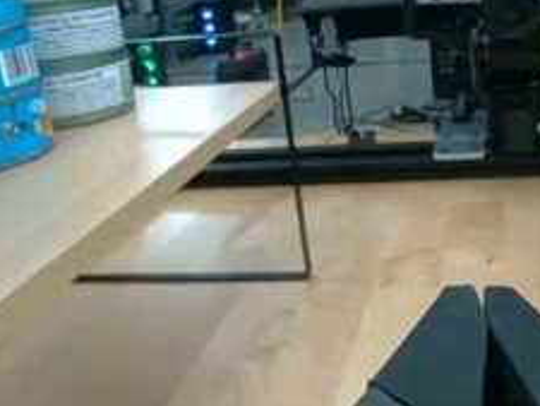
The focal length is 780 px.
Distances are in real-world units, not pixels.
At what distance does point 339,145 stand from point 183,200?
186 millimetres

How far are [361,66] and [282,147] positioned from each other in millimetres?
489

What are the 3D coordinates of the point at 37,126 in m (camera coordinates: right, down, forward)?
(-0.114, -0.039, 0.416)

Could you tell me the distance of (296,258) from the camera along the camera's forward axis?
64.3 centimetres

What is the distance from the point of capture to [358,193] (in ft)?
2.534

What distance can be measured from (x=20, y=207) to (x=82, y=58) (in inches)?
5.96

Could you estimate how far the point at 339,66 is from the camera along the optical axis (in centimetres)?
129.0

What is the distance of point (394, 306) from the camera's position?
0.527m

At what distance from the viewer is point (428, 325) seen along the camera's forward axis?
3.53 inches

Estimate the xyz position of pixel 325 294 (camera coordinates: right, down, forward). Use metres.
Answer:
(0.042, 0.067, 0.572)

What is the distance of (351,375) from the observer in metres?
0.432

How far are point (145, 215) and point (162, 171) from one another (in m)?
0.030

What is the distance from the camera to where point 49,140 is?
0.430 m

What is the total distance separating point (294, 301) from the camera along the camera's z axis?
57.2 centimetres

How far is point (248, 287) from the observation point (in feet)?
1.992

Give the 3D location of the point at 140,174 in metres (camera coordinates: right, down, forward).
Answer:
(-0.057, -0.013, 0.369)
